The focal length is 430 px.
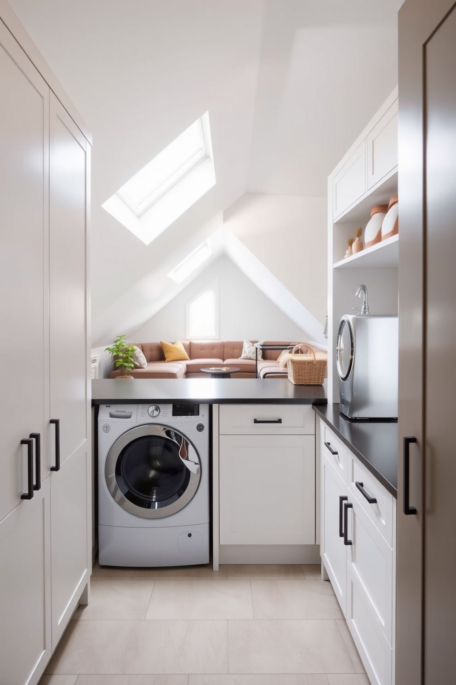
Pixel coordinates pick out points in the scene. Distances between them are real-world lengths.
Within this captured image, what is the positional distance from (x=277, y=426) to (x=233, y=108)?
2099 mm

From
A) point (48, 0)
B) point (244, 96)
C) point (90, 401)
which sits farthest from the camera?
point (244, 96)

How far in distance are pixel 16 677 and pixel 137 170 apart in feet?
7.87

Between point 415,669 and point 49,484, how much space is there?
43.4 inches

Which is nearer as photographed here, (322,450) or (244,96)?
(322,450)

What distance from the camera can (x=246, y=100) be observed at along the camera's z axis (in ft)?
9.07

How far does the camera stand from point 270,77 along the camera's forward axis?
8.23ft

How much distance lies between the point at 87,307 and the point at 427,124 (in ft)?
4.55

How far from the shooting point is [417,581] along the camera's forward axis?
874mm

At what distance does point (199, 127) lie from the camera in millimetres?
3373

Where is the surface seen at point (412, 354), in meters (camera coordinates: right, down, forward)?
(0.38, 0.02, 0.89)

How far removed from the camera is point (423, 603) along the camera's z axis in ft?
2.77

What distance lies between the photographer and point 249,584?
208 centimetres

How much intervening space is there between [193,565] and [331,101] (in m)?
2.86

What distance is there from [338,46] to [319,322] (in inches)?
133

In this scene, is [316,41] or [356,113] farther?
[356,113]

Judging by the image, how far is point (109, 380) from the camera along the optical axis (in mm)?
2949

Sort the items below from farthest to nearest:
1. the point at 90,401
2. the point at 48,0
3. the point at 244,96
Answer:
the point at 244,96
the point at 90,401
the point at 48,0

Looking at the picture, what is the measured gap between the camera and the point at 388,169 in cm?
154

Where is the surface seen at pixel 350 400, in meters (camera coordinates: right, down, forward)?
(0.52, 0.24, 1.81)

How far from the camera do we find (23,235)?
3.73ft

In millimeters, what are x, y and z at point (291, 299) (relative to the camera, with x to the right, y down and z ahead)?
(828, -553, 5570)

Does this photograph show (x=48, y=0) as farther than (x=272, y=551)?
No
